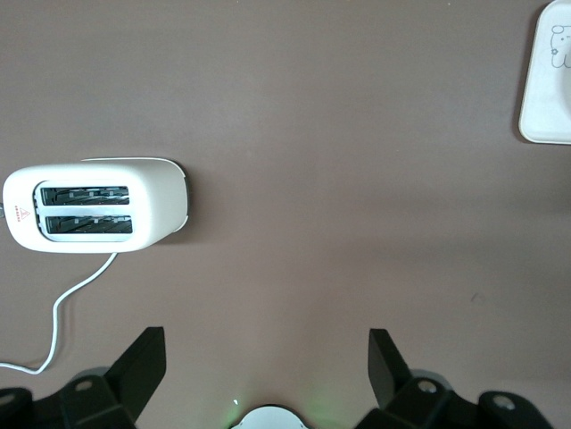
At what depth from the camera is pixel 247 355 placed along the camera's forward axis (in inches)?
27.12

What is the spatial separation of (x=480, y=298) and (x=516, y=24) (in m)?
0.471

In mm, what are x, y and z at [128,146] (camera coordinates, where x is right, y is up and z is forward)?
(-287, 130, 620)

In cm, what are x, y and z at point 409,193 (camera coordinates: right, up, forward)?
(21.5, 4.4, 61.4)

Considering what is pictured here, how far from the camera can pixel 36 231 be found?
488mm

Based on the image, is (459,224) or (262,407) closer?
(459,224)

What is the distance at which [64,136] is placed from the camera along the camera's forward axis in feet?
2.041

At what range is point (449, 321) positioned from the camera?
0.656 metres

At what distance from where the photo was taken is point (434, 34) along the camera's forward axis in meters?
0.562

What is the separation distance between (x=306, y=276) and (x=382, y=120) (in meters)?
0.311

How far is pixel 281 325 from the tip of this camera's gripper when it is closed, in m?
0.530

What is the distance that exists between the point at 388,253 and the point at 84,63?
63.5cm

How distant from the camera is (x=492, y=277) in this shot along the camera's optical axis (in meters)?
0.636

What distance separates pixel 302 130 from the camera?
0.601 metres

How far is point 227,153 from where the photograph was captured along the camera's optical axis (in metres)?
0.615

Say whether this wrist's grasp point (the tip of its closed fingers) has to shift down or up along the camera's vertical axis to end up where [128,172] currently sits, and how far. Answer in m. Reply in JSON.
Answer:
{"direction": "up", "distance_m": 0.126}

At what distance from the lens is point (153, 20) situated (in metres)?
0.578

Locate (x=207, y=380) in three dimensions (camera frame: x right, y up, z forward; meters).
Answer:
(-0.165, -0.331, 0.704)

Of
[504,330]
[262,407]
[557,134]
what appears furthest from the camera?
[262,407]

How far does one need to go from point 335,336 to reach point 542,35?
2.040ft

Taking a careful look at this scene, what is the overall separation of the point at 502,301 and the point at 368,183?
0.340 metres

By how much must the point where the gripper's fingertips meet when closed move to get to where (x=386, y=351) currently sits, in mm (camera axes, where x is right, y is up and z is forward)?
(47, 13, -37)

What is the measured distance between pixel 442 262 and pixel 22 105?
0.811m

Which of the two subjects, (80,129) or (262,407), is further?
(262,407)

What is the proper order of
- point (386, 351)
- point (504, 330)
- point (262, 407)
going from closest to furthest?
1. point (386, 351)
2. point (504, 330)
3. point (262, 407)

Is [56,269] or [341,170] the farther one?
[56,269]

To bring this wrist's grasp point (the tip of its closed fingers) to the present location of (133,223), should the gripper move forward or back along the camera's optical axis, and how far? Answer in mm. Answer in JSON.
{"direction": "forward", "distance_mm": 323}
